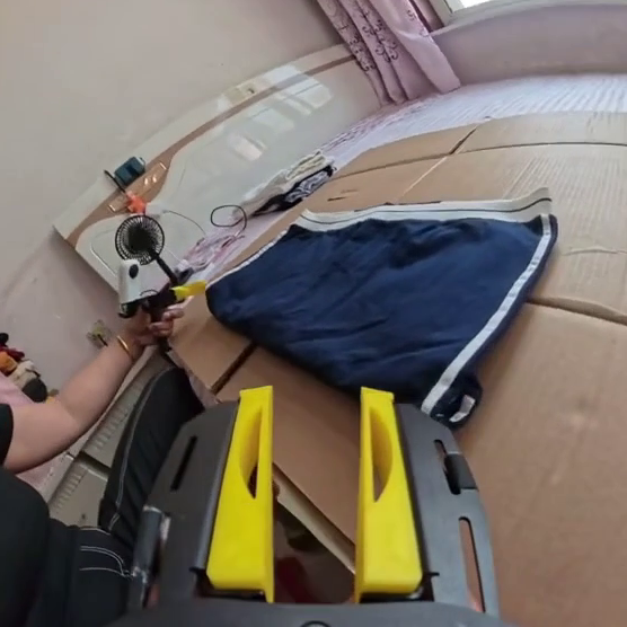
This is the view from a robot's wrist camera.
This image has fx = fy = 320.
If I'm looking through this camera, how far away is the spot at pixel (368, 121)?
194.6 cm
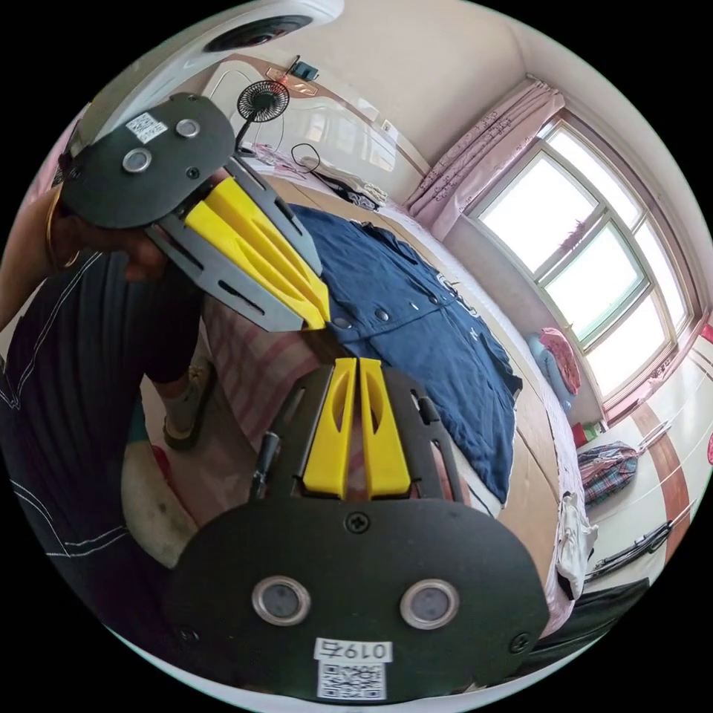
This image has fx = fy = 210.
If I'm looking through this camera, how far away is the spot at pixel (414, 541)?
3.9 cm
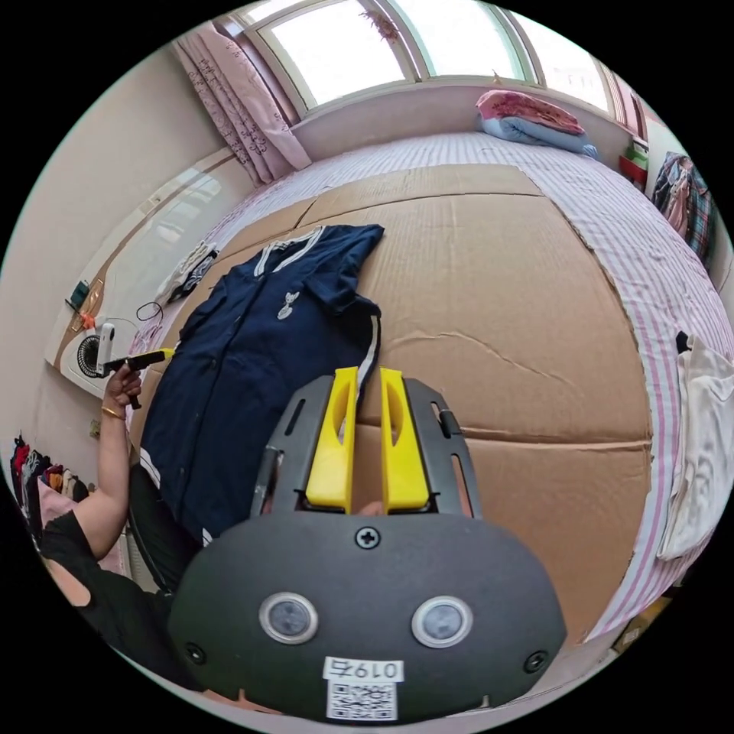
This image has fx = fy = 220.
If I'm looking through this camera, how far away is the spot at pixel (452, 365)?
22.3 cm
